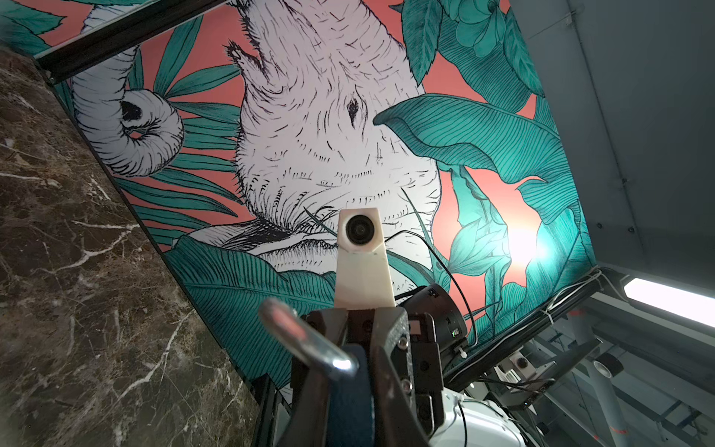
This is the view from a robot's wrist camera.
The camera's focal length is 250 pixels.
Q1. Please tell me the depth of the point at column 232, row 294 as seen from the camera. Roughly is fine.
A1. approximately 0.58 m

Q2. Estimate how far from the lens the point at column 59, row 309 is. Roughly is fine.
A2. approximately 0.27 m

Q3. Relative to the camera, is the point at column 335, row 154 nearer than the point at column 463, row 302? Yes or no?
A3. yes

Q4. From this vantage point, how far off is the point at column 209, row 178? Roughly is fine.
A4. approximately 0.55 m

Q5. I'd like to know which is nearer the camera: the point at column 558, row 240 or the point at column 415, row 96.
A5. the point at column 415, row 96

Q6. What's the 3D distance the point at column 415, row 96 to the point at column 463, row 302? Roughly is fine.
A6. approximately 0.51 m

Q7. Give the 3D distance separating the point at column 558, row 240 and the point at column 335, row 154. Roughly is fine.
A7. approximately 0.66 m

